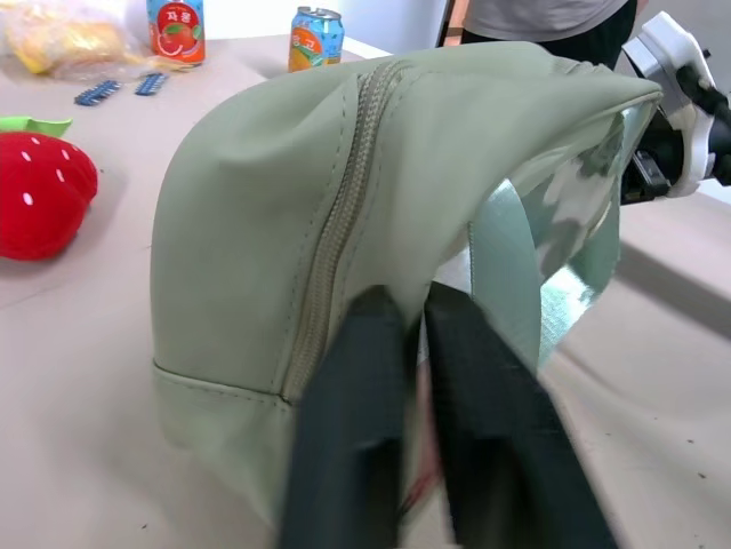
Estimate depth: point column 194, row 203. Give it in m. 0.112 metres
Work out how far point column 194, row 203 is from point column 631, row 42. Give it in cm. 29.0 centimetres
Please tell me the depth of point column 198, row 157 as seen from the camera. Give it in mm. 114 millimetres
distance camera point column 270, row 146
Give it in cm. 10.6 centimetres
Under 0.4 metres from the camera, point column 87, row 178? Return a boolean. True
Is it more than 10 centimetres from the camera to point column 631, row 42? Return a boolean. True
